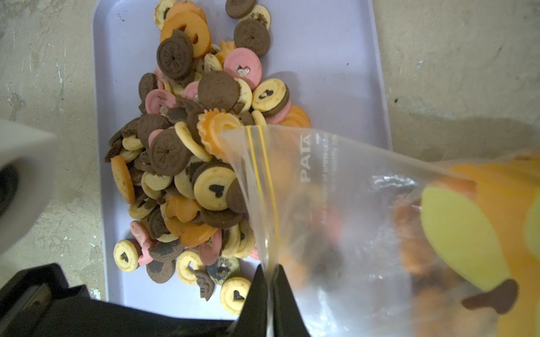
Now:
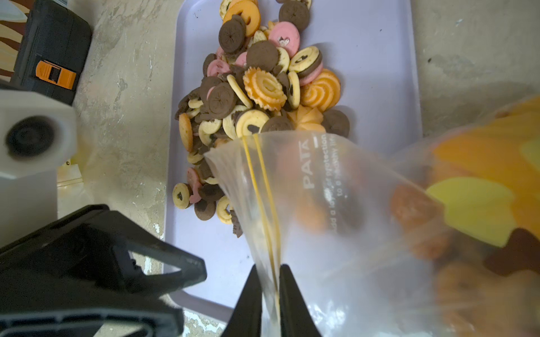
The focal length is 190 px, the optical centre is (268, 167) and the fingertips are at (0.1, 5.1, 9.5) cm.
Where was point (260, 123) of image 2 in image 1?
[224, 182]
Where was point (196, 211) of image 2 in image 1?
[149, 272]
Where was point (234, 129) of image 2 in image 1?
[191, 188]
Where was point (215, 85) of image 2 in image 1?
[158, 128]
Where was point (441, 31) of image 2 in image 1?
[405, 70]
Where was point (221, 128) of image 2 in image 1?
[172, 185]
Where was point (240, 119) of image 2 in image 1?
[198, 179]
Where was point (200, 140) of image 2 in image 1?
[144, 193]
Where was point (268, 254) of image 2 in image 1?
out of view
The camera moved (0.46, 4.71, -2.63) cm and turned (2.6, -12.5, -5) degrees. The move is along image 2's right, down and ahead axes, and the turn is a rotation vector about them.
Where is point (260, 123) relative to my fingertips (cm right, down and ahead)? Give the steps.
Same point in image 1: (224, 182)
Lens distortion: small
Without the rotation = (224, 182) rotated by (-2.6, 12.5, 5) degrees = (265, 188)
Disparity in y = 188 - 123 = 65 px
Pixels from centre = 188 - 167 = 21 px
Depth = (focal length × move down - pixels from centre × move ahead) / disparity = (190 × 4.71 - 21 × (-2.63)) / 65 = (894.9 - (-55.23)) / 65 = 950.13 / 65 = 14.6 cm
Right of the camera ≈ -0.7 cm
Down from the camera ≈ -3.2 cm
Offset = (right, down, depth) - fingertips = (-0.7, -3.2, 14.6) - (0.1, 5.1, 9.5) = (-0.8, -8.3, 5.1) cm
Between the fingers? no
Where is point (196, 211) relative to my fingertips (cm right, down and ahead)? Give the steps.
Same point in image 1: (149, 272)
Lens distortion: small
Without the rotation = (149, 272) rotated by (-2.6, 12.5, 5) degrees = (191, 263)
Disparity in y = 263 - 211 = 52 px
Pixels from centre = 263 - 167 = 96 px
Depth = (focal length × move down - pixels from centre × move ahead) / disparity = (190 × 4.71 - 96 × (-2.63)) / 52 = (894.9 - (-252.48)) / 52 = 1147.38 / 52 = 22.1 cm
Right of the camera ≈ -8.4 cm
Down from the camera ≈ 4.7 cm
Offset = (right, down, depth) - fingertips = (-8.4, 4.7, 22.1) - (0.1, 5.1, 9.5) = (-8.5, -0.4, 12.6) cm
Between the fingers? no
